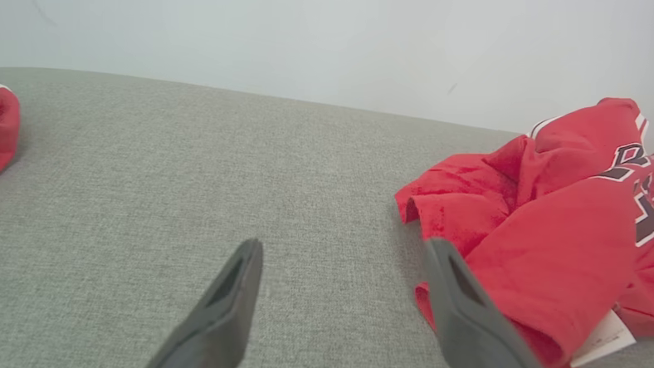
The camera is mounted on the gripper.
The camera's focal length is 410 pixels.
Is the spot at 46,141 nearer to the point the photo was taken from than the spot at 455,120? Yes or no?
yes
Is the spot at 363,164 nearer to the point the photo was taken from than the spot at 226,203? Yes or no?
no
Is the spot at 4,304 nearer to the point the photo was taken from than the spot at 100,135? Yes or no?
yes
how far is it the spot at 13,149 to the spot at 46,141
0.031 m
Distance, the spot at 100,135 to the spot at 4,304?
0.158 m
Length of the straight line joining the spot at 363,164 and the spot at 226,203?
0.117 m
